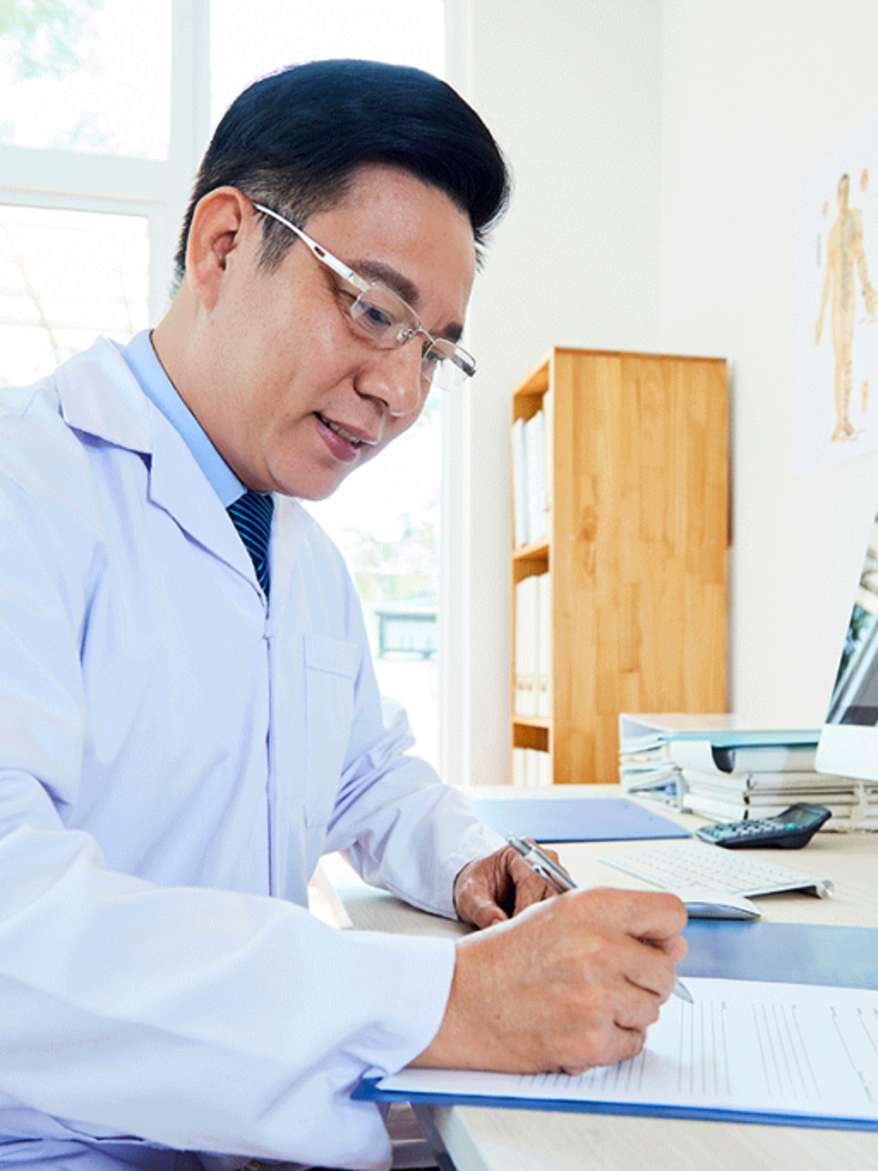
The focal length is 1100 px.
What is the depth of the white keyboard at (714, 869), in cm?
112.0
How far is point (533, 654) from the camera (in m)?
2.83
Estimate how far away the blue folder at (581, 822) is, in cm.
152.2
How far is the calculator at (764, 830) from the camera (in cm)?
129.9
